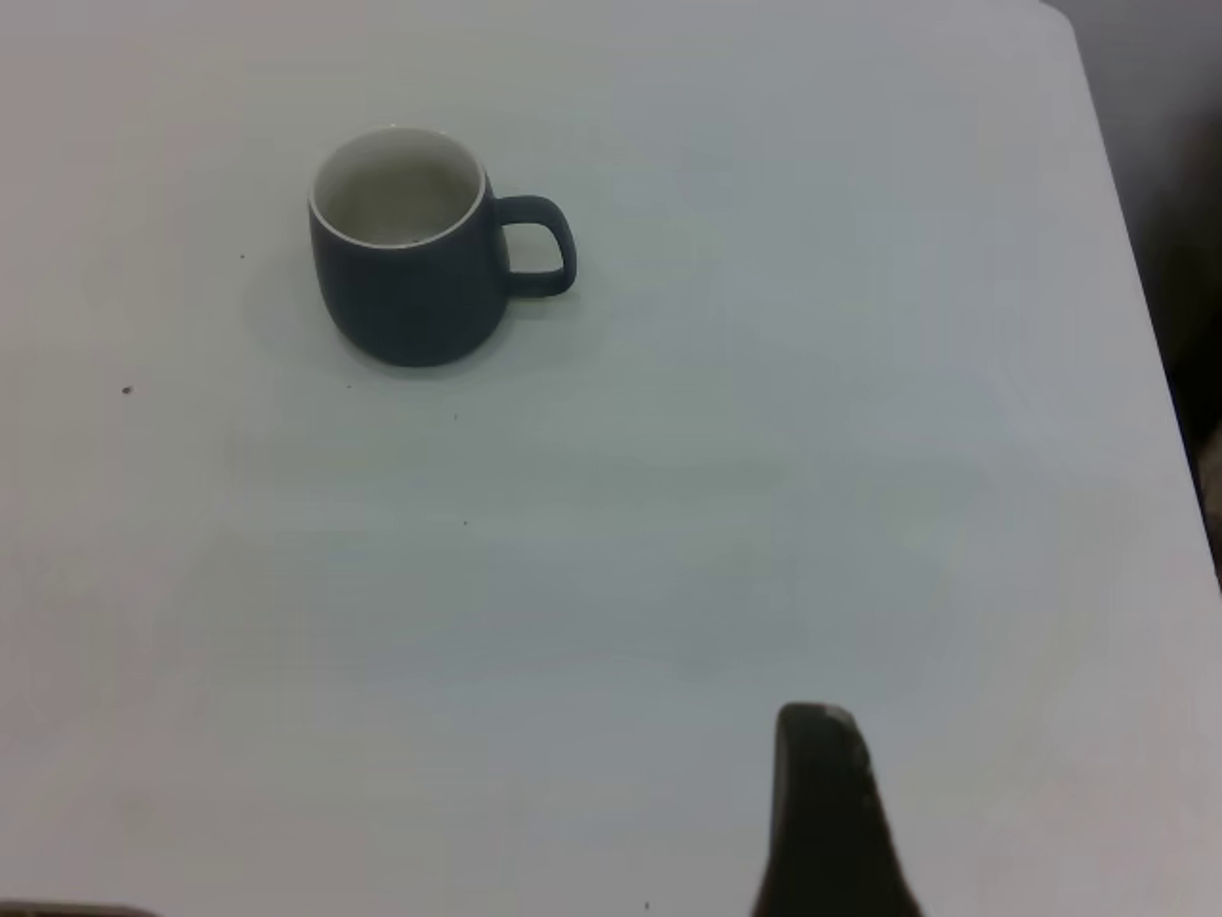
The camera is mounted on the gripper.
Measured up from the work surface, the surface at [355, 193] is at 5.5 cm.
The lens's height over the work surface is 46.3 cm.
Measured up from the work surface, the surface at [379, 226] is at 3.5 cm.
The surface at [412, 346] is 1.6 cm above the work surface.
